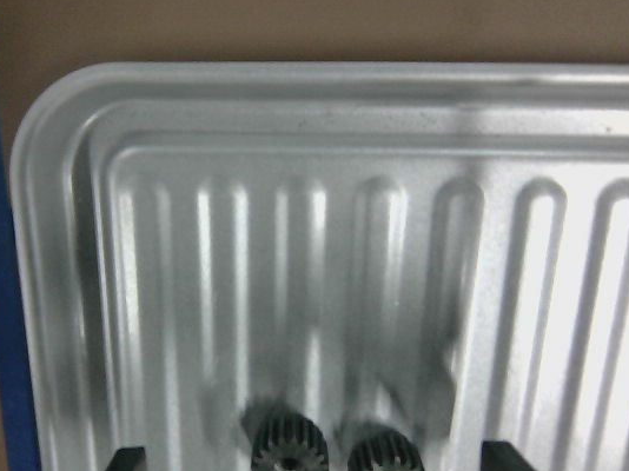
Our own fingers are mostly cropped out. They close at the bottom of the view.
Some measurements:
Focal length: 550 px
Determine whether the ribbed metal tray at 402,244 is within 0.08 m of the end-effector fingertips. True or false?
true
